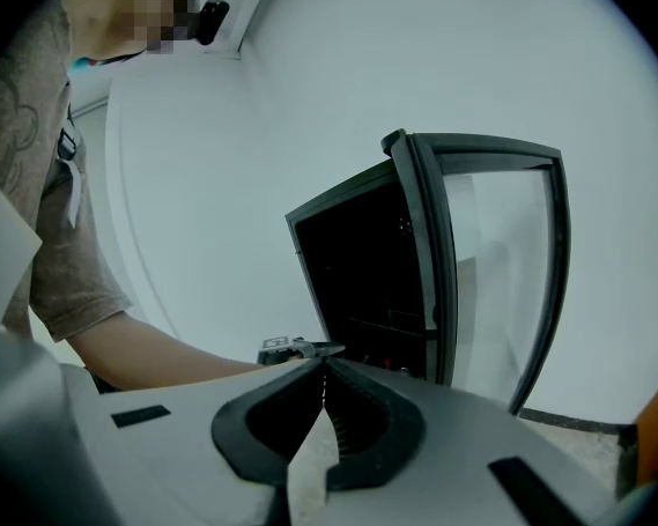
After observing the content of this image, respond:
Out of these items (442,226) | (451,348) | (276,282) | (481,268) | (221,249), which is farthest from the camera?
(276,282)

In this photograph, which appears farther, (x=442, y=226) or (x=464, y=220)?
(x=464, y=220)

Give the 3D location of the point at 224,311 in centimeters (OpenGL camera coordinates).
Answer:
(-57.4, -26.7, -86.0)

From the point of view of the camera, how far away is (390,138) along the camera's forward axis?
166 millimetres

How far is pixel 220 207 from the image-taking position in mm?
834

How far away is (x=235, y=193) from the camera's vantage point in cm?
87.5

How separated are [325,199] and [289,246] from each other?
787mm

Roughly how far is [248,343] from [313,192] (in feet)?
3.12

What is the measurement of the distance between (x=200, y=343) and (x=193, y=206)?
2.433 feet

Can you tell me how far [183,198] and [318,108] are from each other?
0.80 meters

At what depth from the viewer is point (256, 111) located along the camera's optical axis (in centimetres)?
89.7

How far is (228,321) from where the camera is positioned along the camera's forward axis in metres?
0.87

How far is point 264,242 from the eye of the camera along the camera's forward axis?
986mm

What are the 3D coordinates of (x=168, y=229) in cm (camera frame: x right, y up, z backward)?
(-80.5, 17.4, -68.5)

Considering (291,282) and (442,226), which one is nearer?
(442,226)

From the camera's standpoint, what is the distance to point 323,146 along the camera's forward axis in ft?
2.39

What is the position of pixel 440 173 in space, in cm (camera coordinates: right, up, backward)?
(11.1, 9.0, -14.8)

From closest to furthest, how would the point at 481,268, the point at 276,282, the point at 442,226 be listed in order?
the point at 442,226, the point at 481,268, the point at 276,282

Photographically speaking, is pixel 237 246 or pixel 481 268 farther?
pixel 237 246

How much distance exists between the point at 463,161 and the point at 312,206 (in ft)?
0.93

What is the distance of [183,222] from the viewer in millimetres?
728

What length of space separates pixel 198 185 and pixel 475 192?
110.4cm

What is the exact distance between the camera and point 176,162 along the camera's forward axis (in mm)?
675
